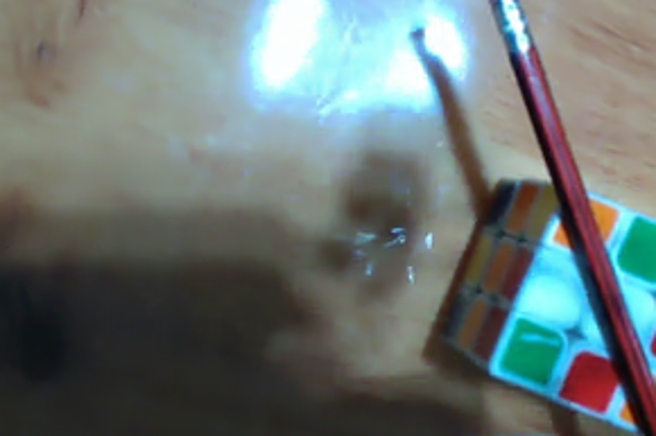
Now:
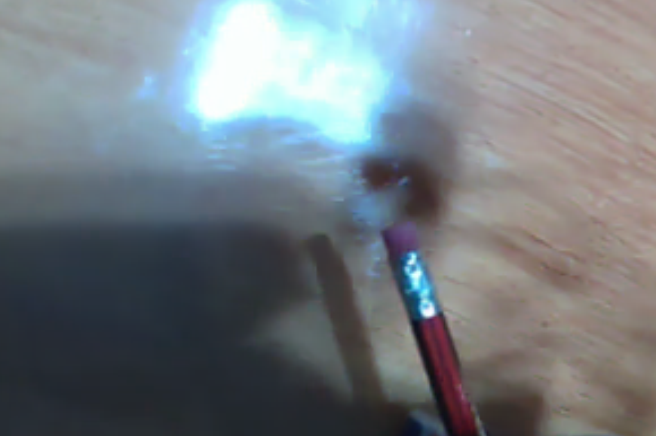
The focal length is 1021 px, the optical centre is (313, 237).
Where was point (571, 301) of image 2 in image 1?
[638, 84]
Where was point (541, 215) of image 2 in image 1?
[611, 10]
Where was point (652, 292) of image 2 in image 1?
out of view
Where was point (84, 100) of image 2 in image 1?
out of view
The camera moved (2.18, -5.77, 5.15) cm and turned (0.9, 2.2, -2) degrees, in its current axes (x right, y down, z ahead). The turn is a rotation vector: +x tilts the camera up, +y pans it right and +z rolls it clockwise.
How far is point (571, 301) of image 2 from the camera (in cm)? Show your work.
In image 1: (638, 84)
Lens distortion: small
Corrected for the turn = (638, 84) rotated by (-0.9, -2.2, 2) degrees = (599, 113)
Parallax in y = 113 - 301 = -188 px
Pixels from centre = 113 - 237 = -124 px
Depth = (focal length · move down - pixels from centre · move ahead) / parallax = (1021 · (-5.77) - (-124) · 5.15) / (-188) = (-5891.17 - (-638.6)) / (-188) = -5252.57 / (-188) = 27.9 cm
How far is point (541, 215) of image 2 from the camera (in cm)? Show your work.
In image 1: (611, 10)
Lens distortion: small
Corrected for the turn = (611, 10) rotated by (-0.9, -2.2, 2) degrees = (575, 39)
Parallax in y = 39 - 215 = -176 px
Pixels from centre = 39 - 237 = -198 px
Depth = (focal length · move down - pixels from centre · move ahead) / parallax = (1021 · (-5.77) - (-198) · 5.15) / (-176) = (-5891.17 - (-1019.7)) / (-176) = -4871.47 / (-176) = 27.7 cm
